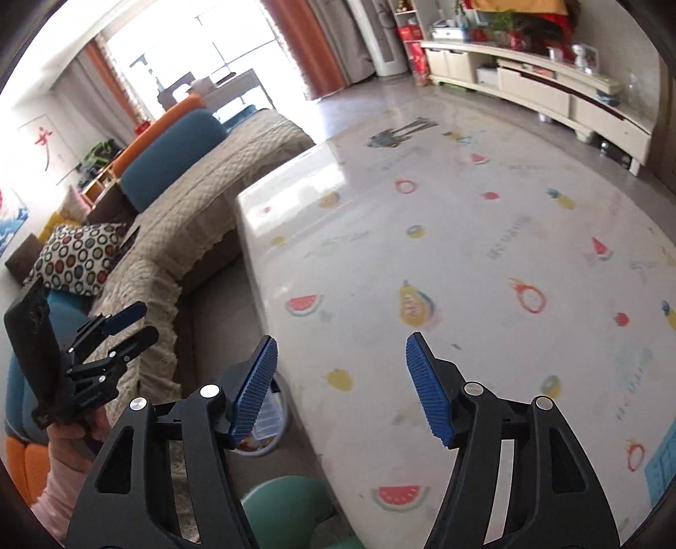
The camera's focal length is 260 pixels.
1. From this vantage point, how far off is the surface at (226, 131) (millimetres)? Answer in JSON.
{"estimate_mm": 1261}
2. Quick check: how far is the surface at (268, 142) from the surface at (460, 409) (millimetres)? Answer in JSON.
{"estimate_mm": 1024}
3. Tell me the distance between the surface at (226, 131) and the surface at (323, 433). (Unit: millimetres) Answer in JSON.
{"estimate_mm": 1588}
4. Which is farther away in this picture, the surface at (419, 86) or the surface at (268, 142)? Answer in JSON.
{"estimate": "surface at (419, 86)"}
